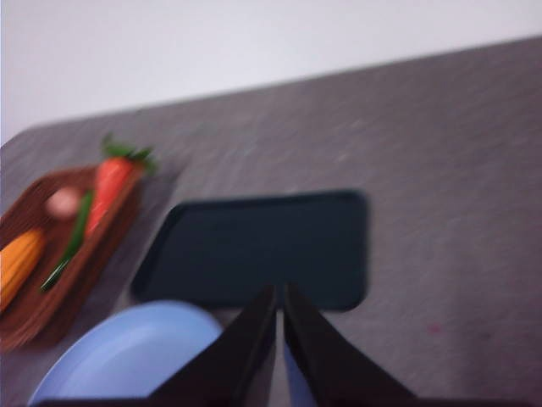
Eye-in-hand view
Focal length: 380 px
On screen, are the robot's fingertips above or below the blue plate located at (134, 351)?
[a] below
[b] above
b
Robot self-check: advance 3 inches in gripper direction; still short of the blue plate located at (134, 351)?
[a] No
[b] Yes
b
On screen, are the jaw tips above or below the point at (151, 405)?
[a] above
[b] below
a
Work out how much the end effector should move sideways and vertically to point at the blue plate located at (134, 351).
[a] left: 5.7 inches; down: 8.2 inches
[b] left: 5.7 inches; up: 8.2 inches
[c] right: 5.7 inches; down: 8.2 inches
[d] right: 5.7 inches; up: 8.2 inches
a
